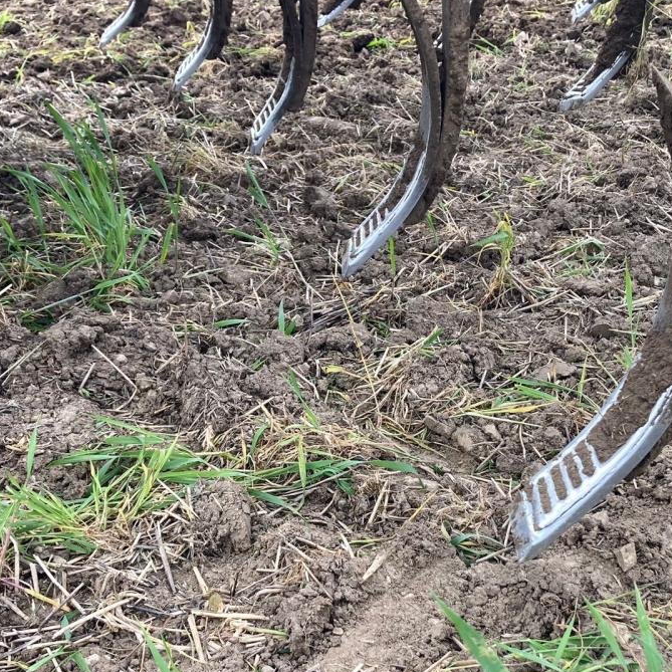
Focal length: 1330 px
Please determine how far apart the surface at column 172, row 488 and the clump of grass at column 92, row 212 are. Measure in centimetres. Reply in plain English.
roughly 55 cm
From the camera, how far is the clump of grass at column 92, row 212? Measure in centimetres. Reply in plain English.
That's 187 cm.
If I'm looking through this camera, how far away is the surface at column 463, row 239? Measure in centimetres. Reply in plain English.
It's about 194 cm away.
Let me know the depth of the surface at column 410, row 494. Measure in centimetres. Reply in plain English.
Depth: 149 cm.
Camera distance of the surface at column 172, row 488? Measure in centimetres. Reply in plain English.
Somewhere near 150 cm.
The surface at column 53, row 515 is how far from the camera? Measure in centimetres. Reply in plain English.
The depth is 145 cm.
